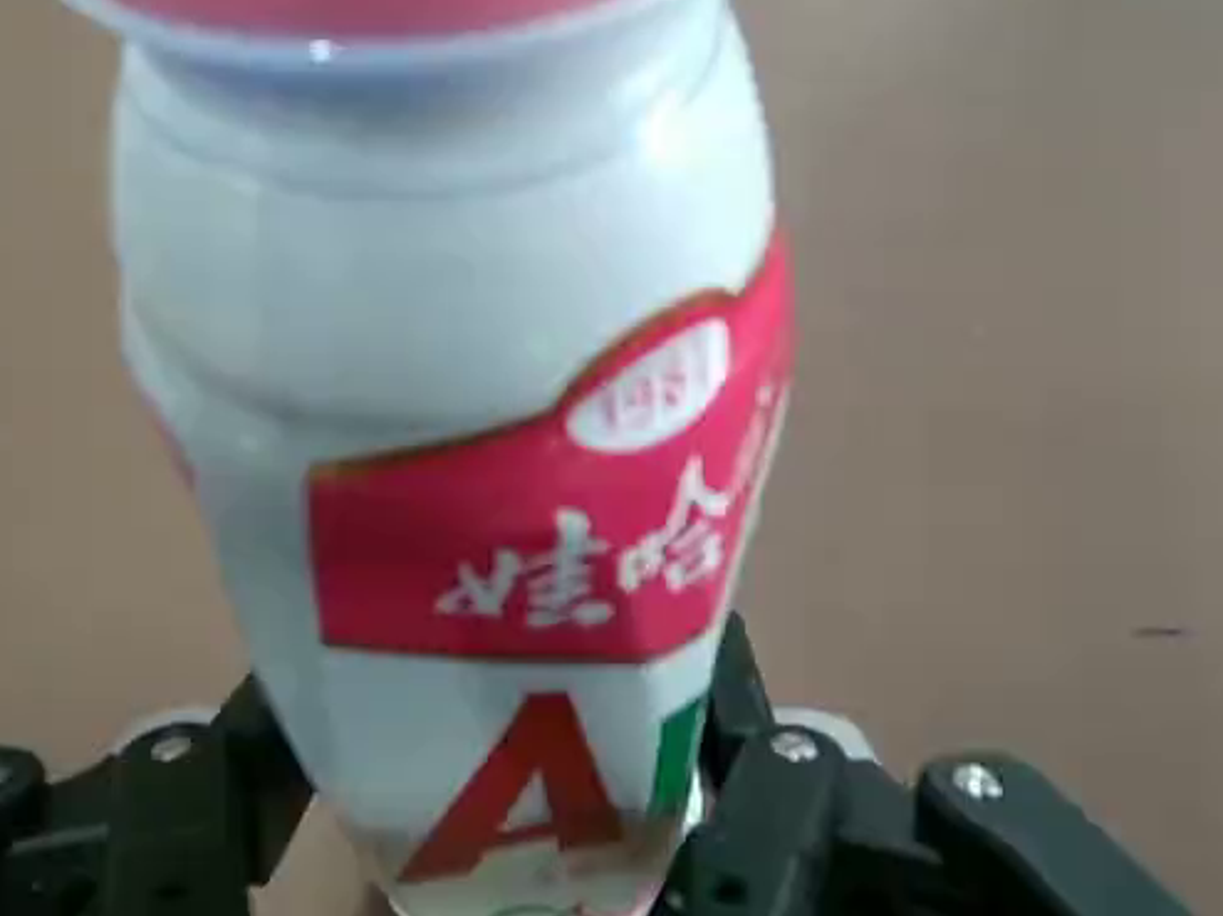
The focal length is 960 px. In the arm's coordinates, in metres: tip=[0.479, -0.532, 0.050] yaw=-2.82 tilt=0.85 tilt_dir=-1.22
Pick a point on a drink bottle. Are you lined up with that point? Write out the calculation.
Drink bottle: at (456, 352)
Spot straight below the gripper: (541, 757)
Gap right in the picture ≈ 0.006 m (measured parallel to the ground, though from here the point appears left of the landing spot)
Gap up in the picture ≈ -0.028 m (measured parallel to the ground, though from here the point appears above the landing spot)
Picture right, in the arm's axes = (cos(yaw), sin(yaw)) = (cos(-2.82), sin(-2.82)) = (-0.949, -0.316)
Picture up, in the arm's axes = (-sin(yaw), cos(yaw)) = (0.316, -0.949)
Move = gap right × picture right + gap up × picture up = 0.006 × (-0.949, -0.316) + (-0.028) × (0.316, -0.949) = (-0.015, 0.025) m
Target = tip + move = (0.479, -0.532) + (-0.015, 0.025) = (0.464, -0.507) m
Length of the move = √((-0.015)² + 0.025²) = 0.029 m
Lined up (within 0.02 m)? 0.029 ≥ 0.02, so no
